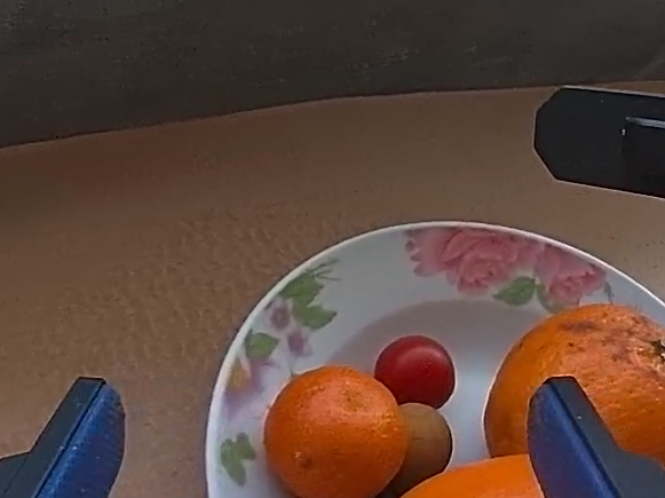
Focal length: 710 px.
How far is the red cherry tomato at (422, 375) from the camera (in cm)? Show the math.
Actual span ≈ 2.5 cm
Edge pixels: (390, 343), (447, 400)
Span in pixels = sqrt((447 - 390)^2 + (400 - 343)^2) = 81 px
Distance = focal length * actual span / span in pixels = 710 * 2.5 / 81 = 21.9 cm
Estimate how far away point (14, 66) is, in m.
0.22
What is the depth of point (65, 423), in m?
0.10
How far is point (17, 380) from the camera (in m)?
0.20
